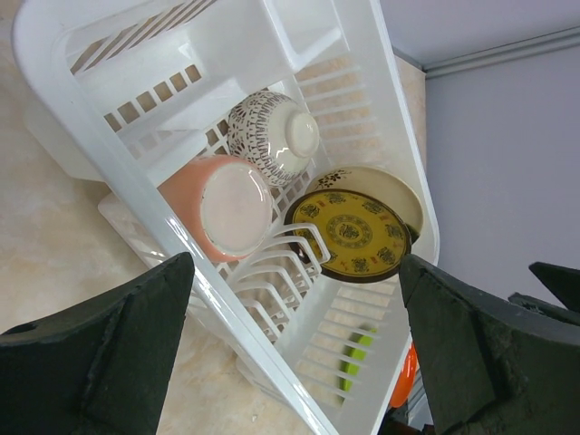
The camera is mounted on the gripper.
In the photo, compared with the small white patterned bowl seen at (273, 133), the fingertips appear lower.
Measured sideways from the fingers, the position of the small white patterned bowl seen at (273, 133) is 25 millimetres to the left.
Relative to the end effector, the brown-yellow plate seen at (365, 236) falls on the right.
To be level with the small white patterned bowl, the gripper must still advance 217 millimetres.
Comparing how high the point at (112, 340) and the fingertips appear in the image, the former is lower.
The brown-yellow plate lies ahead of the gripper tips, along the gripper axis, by 174 millimetres.
